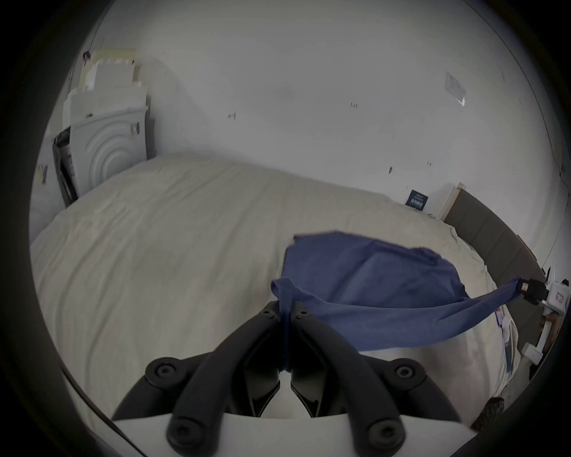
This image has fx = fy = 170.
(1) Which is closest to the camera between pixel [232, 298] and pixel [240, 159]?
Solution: pixel [232, 298]
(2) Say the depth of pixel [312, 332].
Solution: 7.1 centimetres
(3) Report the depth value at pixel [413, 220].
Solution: 71.6 centimetres
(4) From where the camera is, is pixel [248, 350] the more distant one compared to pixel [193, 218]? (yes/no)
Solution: no
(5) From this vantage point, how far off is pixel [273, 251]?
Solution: 36.3 centimetres
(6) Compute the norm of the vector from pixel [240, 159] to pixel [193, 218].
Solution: 66.4 centimetres
